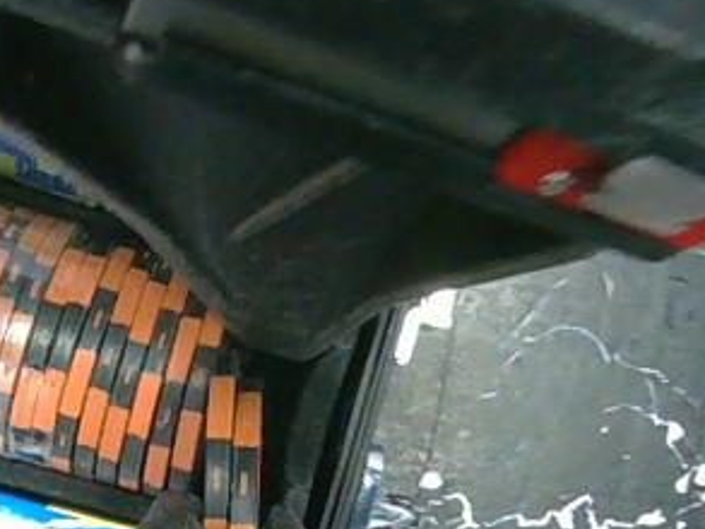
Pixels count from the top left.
Q1. Pixel (227,215): less than 16 cm from camera? (Y/N)
A1. Y

Q2. How far away does pixel (364,128) sit from the point where this was shot? I need it in centimeters.
A2. 7.7

Q3. Which lies at a shorter distance from the camera: pixel (571,414) or pixel (487,66)?
A3. pixel (487,66)

